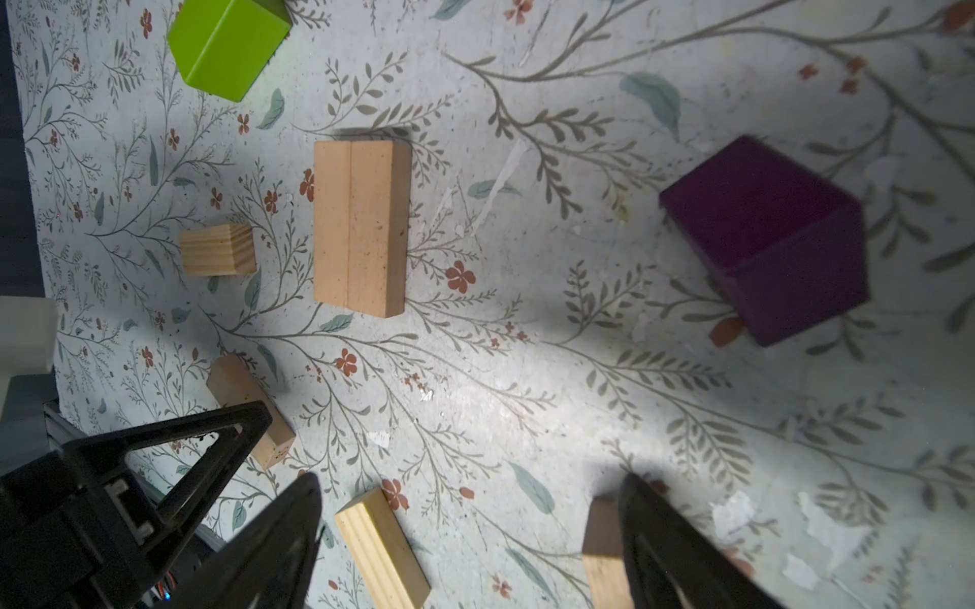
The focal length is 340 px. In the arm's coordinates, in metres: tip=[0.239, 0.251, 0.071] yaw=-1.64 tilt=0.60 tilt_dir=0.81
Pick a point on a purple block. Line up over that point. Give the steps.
Purple block: at (765, 237)
Going straight down, the gripper lands at: (532, 407)
Gap right in the picture ≈ 0.068 m
Gap up in the picture ≈ 0.065 m
Picture right, in the arm's axes = (cos(yaw), sin(yaw)) = (cos(-1.64), sin(-1.64)) = (-0.069, -0.998)
Picture up, in the arm's axes = (-sin(yaw), cos(yaw)) = (0.998, -0.069)
Move = gap right * picture right + gap up * picture up = 0.068 * (-0.069, -0.998) + 0.065 * (0.998, -0.069) = (0.060, -0.072) m
Goal = tip + move = (0.239, 0.251) + (0.060, -0.072) = (0.299, 0.179) m
Length of the move = sqrt(0.060^2 + (-0.072)^2) = 0.094 m
Lined up already (within 0.02 m)? 0.094 >= 0.02, so no
